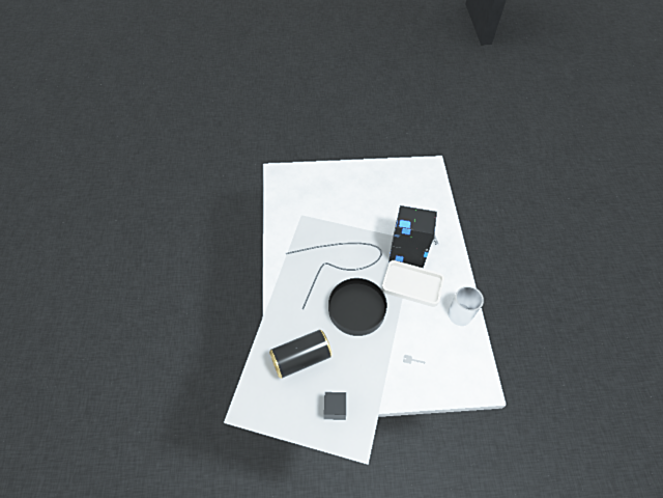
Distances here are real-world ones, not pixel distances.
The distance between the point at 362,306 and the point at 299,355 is 8 inches.
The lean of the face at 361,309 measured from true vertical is 90°.
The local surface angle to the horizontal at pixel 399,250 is 90°.
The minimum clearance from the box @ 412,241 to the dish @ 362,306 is 3 inches.
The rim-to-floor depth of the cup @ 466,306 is 3 inches.
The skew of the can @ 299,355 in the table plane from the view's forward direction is 65°.
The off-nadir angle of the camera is 32°.
